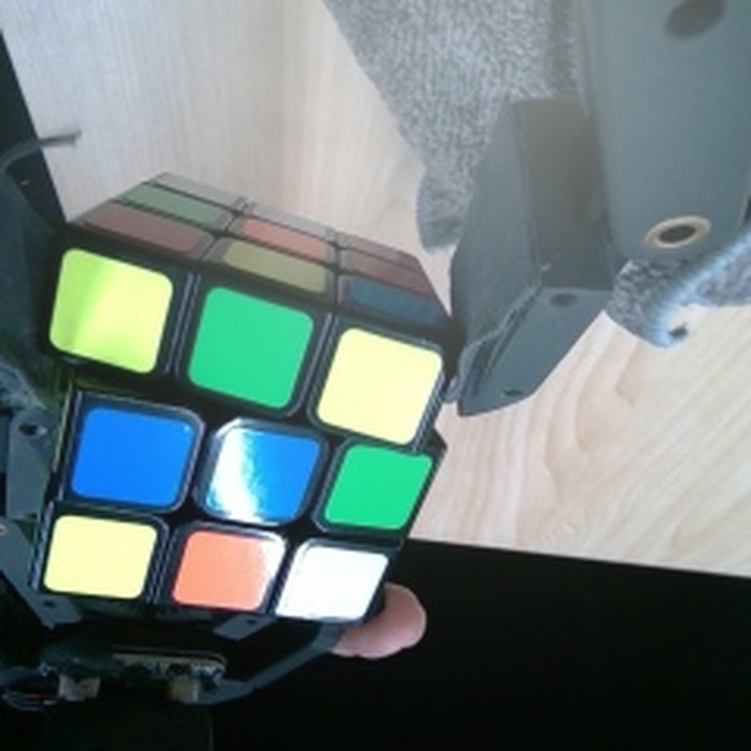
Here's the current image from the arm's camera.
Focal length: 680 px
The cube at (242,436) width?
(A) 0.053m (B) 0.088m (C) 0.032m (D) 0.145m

(A) 0.053m

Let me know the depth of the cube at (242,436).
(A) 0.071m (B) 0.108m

(B) 0.108m

